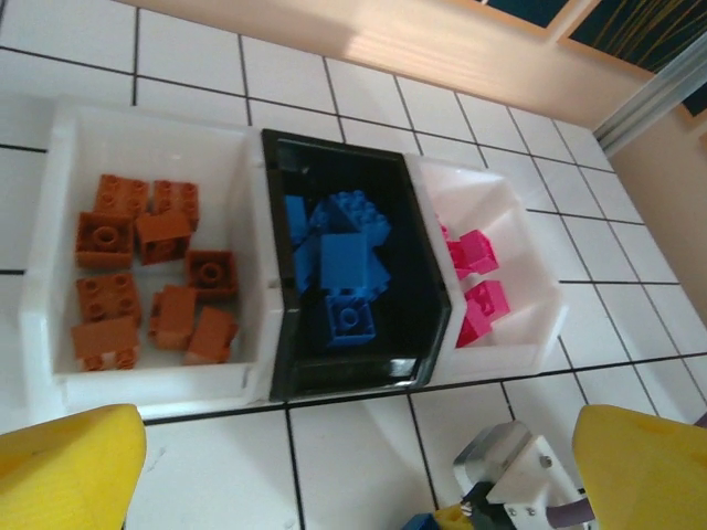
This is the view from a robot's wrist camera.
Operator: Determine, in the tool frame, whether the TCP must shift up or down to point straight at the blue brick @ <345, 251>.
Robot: down
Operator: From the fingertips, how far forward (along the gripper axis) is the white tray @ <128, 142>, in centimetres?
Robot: 22
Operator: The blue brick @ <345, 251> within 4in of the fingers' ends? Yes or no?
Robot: No.
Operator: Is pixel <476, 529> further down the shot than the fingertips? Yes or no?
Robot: Yes.
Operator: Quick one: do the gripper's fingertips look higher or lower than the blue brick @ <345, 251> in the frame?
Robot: Lower.
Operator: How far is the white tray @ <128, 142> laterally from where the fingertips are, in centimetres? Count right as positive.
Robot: -15
